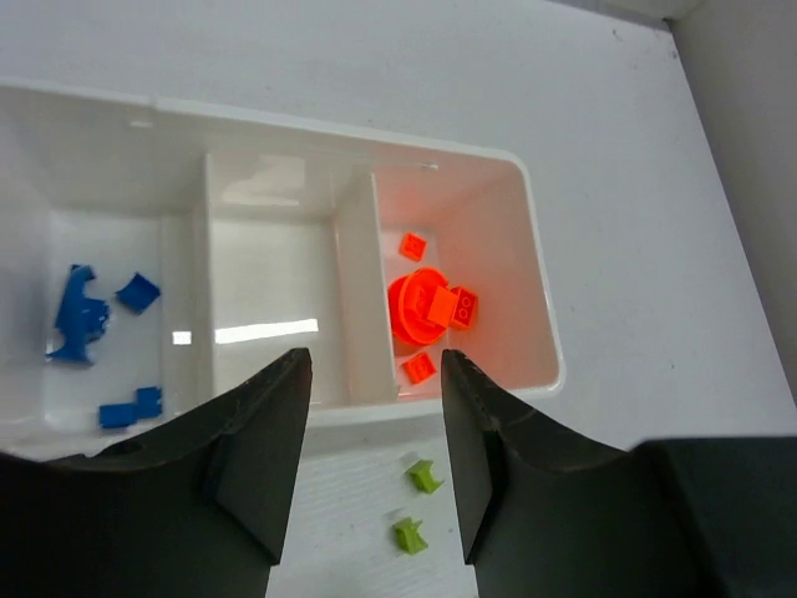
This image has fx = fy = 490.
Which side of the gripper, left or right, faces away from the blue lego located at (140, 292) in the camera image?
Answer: right
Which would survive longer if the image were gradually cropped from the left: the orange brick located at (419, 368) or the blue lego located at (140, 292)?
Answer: the orange brick
